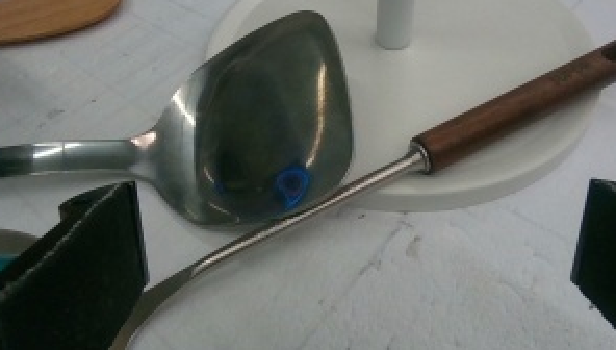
Please compare the spot at <32, 305> and the spot at <323, 144> and say which is nearer to the camera.
the spot at <32, 305>
What's the depth of the spot at <348, 234> in this frame?
18.5 centimetres
Camera-to-spot at <388, 217> range?
18.9 centimetres
Range to the spot at <525, 301>?
16.3 centimetres
